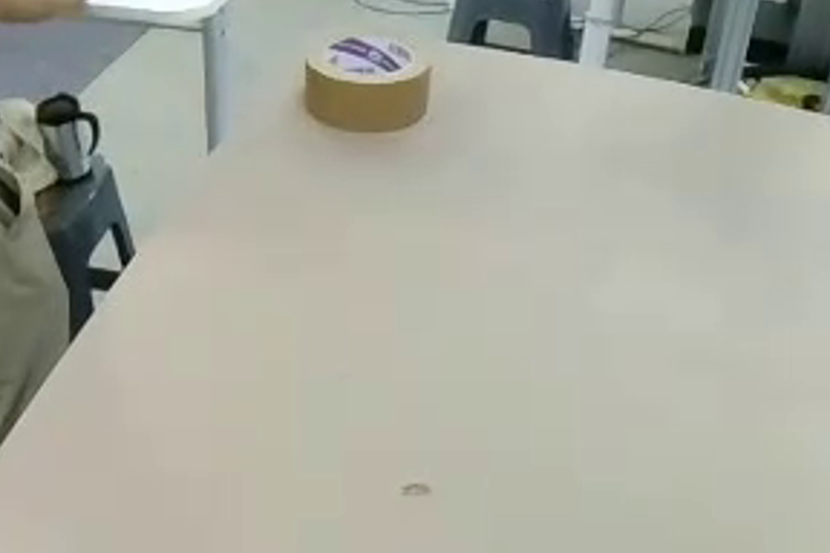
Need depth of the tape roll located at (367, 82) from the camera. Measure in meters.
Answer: 0.858 meters
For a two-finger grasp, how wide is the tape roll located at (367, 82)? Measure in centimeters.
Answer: 10.4 centimeters
